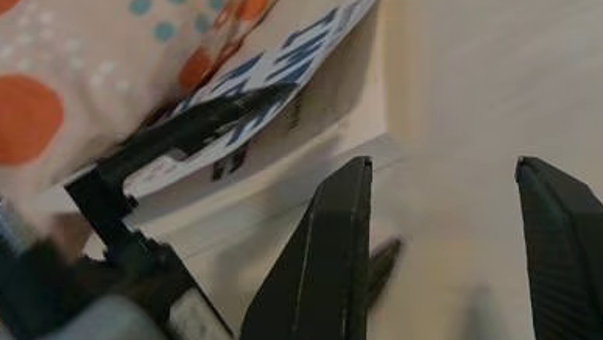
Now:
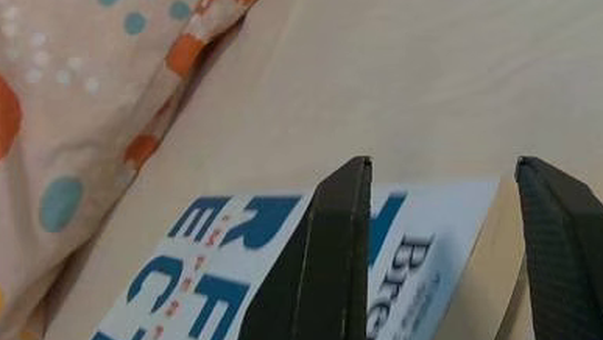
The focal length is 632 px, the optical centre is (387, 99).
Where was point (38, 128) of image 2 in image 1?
[73, 128]
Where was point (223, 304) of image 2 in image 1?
hidden
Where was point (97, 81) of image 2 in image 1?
[127, 86]
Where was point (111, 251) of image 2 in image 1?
hidden
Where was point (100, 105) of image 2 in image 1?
[130, 108]
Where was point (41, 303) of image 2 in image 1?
hidden
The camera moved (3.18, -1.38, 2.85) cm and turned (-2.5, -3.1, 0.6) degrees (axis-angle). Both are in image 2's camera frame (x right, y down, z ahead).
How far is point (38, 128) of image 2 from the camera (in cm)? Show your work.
In image 1: (73, 128)
Lens distortion: small
With the camera's turn undone = (73, 128) rotated by (2.5, 3.1, -0.6) degrees = (115, 103)
Shift in x = 115 - 38 = 77 px
Pixels from centre = 115 - 387 = -272 px
Depth = (focal length × move right - pixels from centre × move ahead) / shift = (632 × 3.18 - (-272) × 2.85) / 77 = (2009.76 - (-775.2)) / 77 = 2784.96 / 77 = 36.2 cm
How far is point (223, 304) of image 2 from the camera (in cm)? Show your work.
In image 1: hidden, so can't triangulate
Depth ≈ 23.3 cm
